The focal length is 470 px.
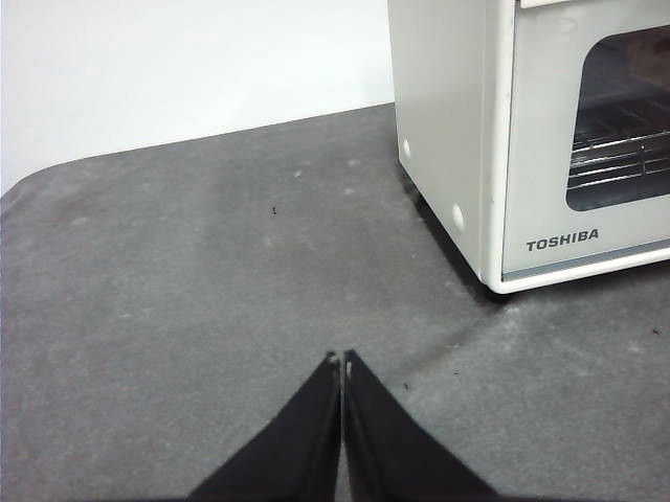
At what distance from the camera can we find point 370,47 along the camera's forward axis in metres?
0.649

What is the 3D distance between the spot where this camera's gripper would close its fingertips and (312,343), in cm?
18.1

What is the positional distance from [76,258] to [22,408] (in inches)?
7.12

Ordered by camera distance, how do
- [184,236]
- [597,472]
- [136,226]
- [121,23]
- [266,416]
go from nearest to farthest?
[597,472], [266,416], [184,236], [136,226], [121,23]

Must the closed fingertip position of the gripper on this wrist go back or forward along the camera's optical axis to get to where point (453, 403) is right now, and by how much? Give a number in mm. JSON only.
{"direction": "forward", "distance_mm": 124}

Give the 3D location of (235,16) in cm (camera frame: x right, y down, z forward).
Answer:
(-13.7, -29.9, 60.7)

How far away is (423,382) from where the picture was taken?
0.262m

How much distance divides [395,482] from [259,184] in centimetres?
47.8

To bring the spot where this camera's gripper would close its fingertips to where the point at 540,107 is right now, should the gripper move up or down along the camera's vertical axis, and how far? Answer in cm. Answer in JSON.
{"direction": "up", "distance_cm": 9.6}

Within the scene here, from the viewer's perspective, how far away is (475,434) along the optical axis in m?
0.231

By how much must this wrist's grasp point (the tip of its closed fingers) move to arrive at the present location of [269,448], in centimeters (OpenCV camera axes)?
(-1.3, 0.3, -4.5)

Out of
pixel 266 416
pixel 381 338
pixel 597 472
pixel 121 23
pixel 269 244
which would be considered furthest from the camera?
pixel 121 23

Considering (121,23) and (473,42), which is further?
(121,23)

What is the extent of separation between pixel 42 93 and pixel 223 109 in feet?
0.755

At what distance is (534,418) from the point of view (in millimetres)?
234

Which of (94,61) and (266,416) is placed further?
(94,61)

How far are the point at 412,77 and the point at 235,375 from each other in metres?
0.238

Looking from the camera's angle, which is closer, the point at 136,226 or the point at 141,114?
the point at 136,226

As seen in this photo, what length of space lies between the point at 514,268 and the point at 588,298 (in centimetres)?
6.6

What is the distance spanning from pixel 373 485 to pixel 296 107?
0.657 metres

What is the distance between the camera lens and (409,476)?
6.9 centimetres

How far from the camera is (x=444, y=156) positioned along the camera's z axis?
11.91 inches

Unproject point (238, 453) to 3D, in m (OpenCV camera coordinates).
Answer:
(-0.017, 0.033, 0.078)

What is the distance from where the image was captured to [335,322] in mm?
314

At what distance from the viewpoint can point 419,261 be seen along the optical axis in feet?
1.174

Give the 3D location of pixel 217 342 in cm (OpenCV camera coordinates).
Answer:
(-8.3, 6.0, 31.4)

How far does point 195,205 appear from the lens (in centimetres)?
49.8
